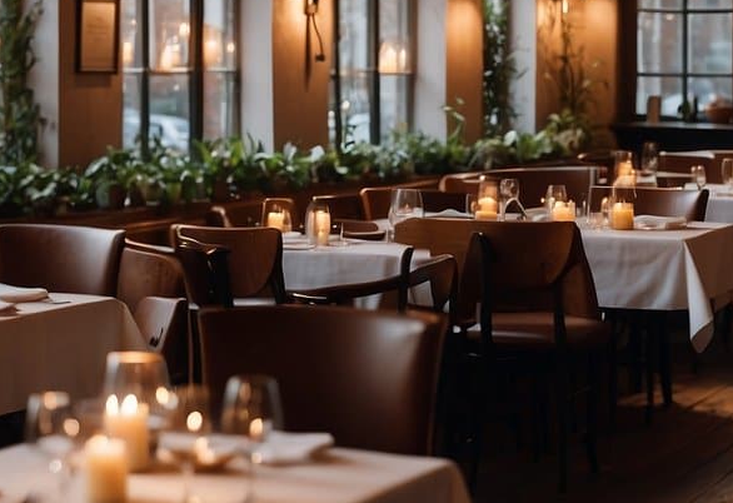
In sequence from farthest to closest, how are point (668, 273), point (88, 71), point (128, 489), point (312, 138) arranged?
point (312, 138), point (88, 71), point (668, 273), point (128, 489)

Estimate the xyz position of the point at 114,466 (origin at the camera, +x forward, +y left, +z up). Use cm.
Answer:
(268, 38, -32)

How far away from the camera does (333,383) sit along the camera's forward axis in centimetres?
358

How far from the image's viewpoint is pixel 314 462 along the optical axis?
3008 mm

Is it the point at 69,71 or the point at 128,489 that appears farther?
the point at 69,71

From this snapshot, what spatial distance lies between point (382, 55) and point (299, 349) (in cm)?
798

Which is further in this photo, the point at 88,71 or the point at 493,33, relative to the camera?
the point at 493,33

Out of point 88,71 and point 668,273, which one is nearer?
point 668,273

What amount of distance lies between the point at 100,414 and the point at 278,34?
7443mm

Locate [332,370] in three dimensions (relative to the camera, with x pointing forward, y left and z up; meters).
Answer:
(3.59, 0.07, -0.24)

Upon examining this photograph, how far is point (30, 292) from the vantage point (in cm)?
529

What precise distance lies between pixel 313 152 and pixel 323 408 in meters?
5.92

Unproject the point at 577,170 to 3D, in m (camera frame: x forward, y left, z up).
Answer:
(9.87, -1.18, 0.45)

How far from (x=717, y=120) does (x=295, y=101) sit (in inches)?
173

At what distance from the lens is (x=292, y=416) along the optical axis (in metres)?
3.62

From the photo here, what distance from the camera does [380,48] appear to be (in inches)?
457

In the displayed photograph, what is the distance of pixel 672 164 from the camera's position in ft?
36.1

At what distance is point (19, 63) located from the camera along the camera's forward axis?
8.13 meters

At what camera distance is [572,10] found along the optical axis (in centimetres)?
1371

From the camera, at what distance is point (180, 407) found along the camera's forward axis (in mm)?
2821

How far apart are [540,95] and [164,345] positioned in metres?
8.50

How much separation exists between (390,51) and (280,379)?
8.06 m

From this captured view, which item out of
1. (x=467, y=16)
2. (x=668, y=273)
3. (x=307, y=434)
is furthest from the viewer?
(x=467, y=16)
